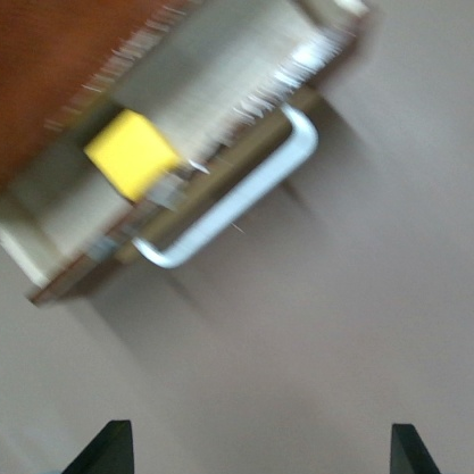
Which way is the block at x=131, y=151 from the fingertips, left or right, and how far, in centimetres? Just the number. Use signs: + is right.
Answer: -11.2
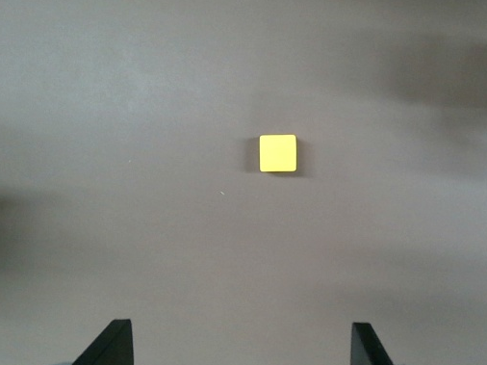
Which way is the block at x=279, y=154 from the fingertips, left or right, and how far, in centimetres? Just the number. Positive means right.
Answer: 2.7
